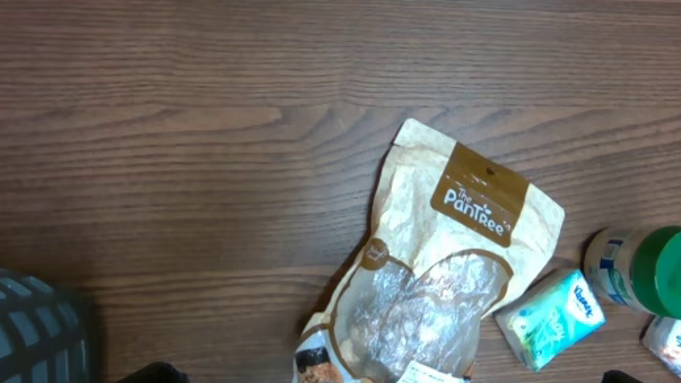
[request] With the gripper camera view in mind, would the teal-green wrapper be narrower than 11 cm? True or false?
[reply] true
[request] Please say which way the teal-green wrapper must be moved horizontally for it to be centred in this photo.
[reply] left
